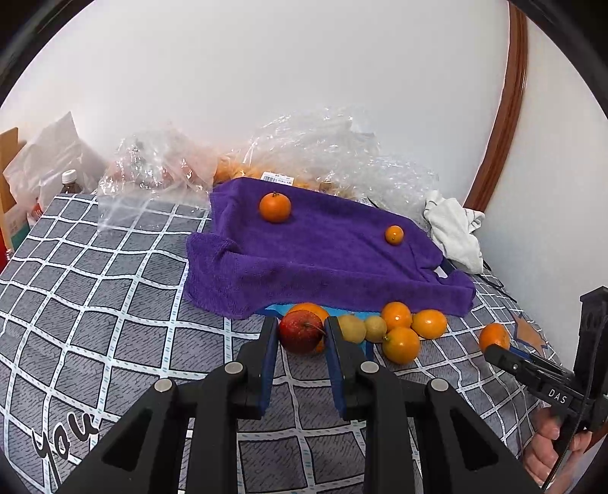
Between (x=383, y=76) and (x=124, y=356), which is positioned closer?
(x=124, y=356)

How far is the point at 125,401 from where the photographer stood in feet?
0.299

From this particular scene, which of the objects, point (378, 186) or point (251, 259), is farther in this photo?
point (378, 186)

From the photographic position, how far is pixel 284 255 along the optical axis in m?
0.254

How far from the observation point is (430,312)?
0.214m

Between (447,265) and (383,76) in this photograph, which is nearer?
(447,265)

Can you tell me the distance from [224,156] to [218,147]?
0.042 metres

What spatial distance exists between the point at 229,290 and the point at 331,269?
3.40 inches

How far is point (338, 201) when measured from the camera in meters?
0.375

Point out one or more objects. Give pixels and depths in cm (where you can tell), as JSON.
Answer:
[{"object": "checked bedspread", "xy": [95, 288]}, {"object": "purple towel", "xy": [331, 262]}, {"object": "red apple", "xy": [301, 331], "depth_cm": 11.1}]

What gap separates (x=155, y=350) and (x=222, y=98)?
0.458 metres

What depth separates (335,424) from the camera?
0.124 metres

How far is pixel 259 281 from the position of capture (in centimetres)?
17.7

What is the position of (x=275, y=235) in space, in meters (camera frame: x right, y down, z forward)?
(-0.031, -0.034, 0.284)

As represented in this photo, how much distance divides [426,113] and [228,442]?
0.674m

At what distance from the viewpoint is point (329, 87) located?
0.386m

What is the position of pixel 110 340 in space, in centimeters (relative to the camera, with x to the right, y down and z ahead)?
(-13.2, 5.3, 11.6)

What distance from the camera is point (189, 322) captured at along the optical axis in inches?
6.07
